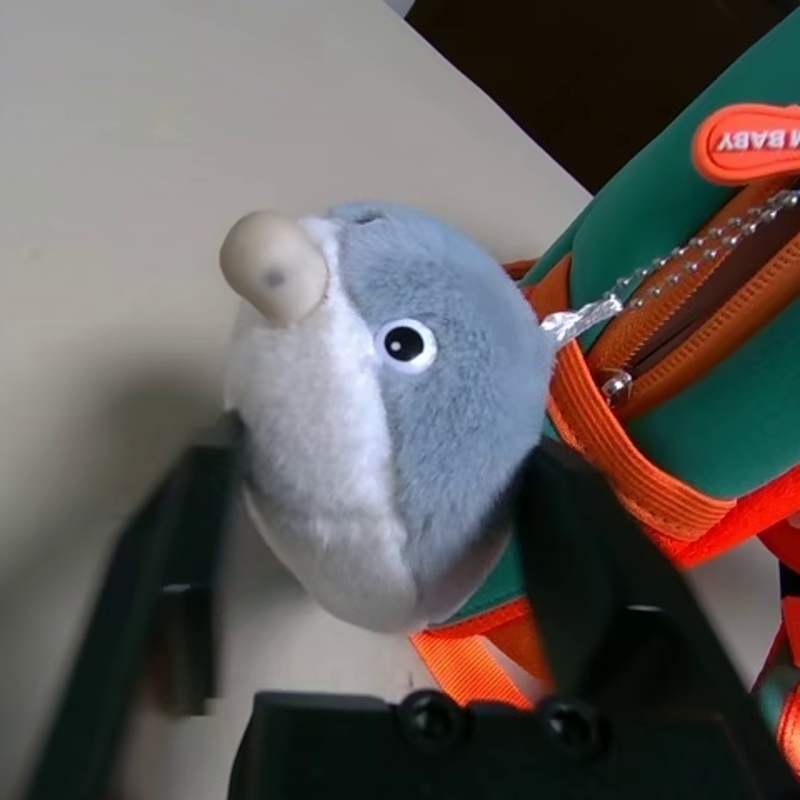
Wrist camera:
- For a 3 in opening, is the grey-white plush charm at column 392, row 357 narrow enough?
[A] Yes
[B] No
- A
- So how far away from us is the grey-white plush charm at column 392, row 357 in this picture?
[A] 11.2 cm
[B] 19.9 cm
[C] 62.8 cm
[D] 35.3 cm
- A
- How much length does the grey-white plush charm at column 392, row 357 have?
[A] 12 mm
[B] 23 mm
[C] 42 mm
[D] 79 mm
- D
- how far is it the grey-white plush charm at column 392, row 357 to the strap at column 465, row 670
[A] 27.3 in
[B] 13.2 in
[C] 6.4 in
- C
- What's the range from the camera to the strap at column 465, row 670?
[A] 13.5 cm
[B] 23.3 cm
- B
